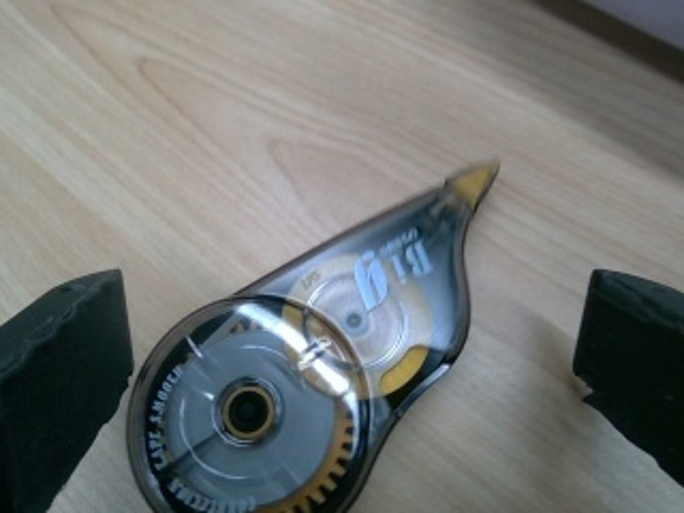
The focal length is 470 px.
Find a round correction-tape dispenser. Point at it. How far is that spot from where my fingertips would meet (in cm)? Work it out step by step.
Where the fingertips would meet: pixel (350, 283), depth ~ 11.2 cm
Round correction-tape dispenser: pixel (285, 377), depth ~ 9.0 cm
Ahead = object depth - fingertip depth = 9.0 - 11.2 = -2.2 cm
Right of the fingertips ~ -1.4 cm
Down from the fingertips ~ 1.7 cm
Total distance = sqrt(ahead**2 + right**2 + down**2) = sqrt((-2.2)**2 + (-1.4)**2 + 1.7**2) = 3.1 cm
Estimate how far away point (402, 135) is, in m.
0.129
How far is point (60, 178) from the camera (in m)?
0.136
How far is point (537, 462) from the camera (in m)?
0.093
